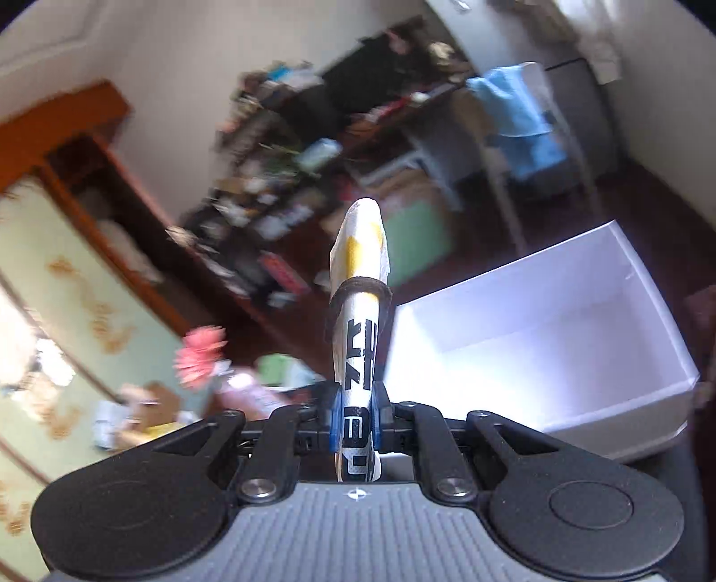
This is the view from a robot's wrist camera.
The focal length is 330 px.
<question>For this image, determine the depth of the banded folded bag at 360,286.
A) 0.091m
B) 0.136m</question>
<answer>B) 0.136m</answer>
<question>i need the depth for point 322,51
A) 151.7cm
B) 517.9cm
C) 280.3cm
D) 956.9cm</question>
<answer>A) 151.7cm</answer>
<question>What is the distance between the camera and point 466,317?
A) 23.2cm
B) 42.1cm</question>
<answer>B) 42.1cm</answer>
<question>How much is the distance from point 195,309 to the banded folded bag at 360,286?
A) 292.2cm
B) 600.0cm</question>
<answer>A) 292.2cm</answer>
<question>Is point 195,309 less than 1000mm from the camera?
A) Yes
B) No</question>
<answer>B) No</answer>
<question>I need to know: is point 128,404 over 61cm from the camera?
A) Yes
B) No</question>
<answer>A) Yes</answer>
